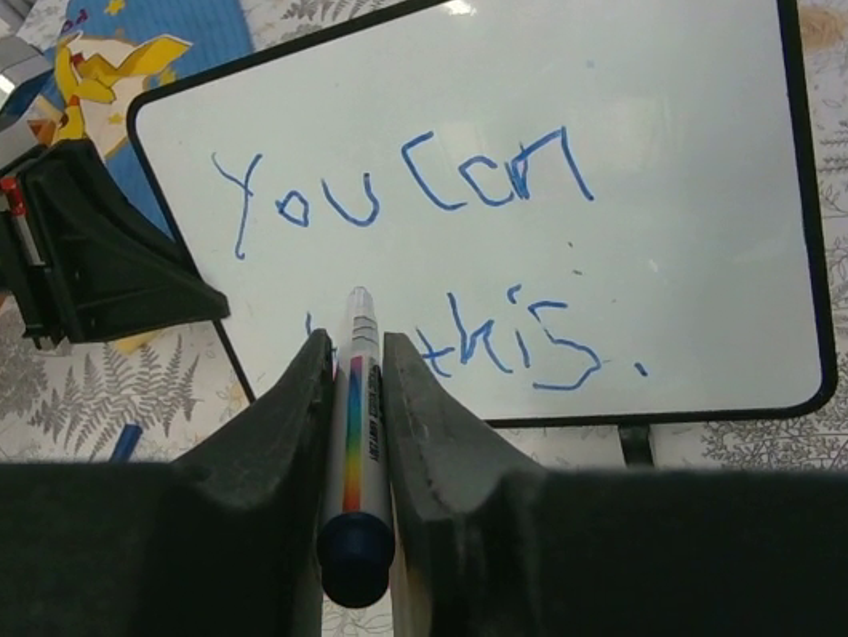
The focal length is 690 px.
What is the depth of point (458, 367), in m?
0.348
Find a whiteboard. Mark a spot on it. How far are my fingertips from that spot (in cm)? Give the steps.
Where the fingertips would meet: at (361, 346), depth: about 14.9 cm
Whiteboard: at (516, 152), depth: about 28.6 cm
Forward = object depth - fingertip depth = 28.6 - 14.9 = 13.7 cm
Right of the fingertips: about 6.3 cm
Down from the fingertips: about -6.3 cm
Distance = sqrt(forward^2 + right^2 + down^2) = sqrt(13.7^2 + 6.3^2 + (-6.3)^2) = 16.3 cm
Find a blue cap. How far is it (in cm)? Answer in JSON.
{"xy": [356, 541], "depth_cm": 8.6}
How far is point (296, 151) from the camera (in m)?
0.324
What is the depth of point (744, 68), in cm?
24.2
